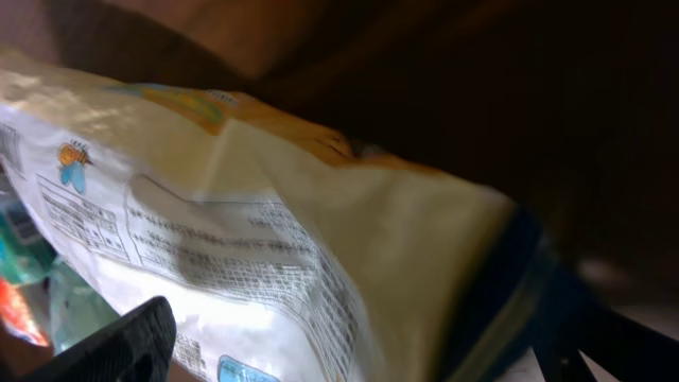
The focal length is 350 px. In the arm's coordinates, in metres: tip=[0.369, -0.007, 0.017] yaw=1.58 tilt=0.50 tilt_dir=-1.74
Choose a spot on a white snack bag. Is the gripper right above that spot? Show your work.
White snack bag: pixel (208, 203)
Going straight down, the gripper lands at: (376, 264)
Error right in the picture: about -0.034 m
Error up in the picture: about 0.030 m
Picture right, in the arm's axes = (cos(yaw), sin(yaw)) = (cos(1.58), sin(1.58)) = (-0.009, 1.000)
Picture up, in the arm's axes = (-sin(yaw), cos(yaw)) = (-1.000, -0.009)
Move = error right * picture right + error up * picture up = -0.034 * (-0.009, 1.000) + 0.030 * (-1.000, -0.009) = (-0.030, -0.034) m
Target = tip + move = (0.369, -0.007) + (-0.030, -0.034) = (0.339, -0.041) m
Length of the move = sqrt((-0.030)^2 + (-0.034)^2) = 0.045 m
Lined up (within 0.02 m)? 0.045 >= 0.02, so no
